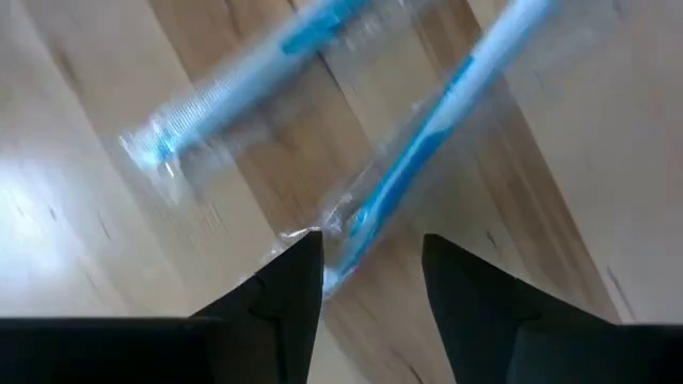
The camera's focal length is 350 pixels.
1. I need to know: is pixel (176,128) nearer the camera than pixel (636,162) is?
no
2. Please tell me whether pixel (629,158) or pixel (202,104) is farther from the camera.
pixel (202,104)
3. How far away from the viewer does pixel (439,156) sit (cm)? Round it. Just the number.
11
4. Tell me how far into the scene pixel (179,161) sits, measured from the camera. Answer in cm. Round it. Just the number.
12
